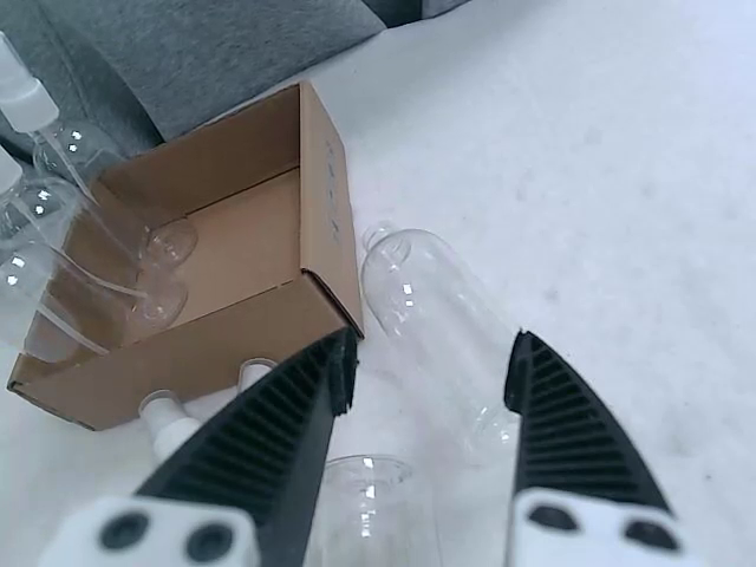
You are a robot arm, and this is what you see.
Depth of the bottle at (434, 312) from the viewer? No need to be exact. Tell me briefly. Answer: Approximately 243mm.
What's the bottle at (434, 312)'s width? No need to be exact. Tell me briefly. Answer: 47mm or so.
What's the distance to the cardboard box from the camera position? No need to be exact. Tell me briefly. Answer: Its depth is about 353mm.
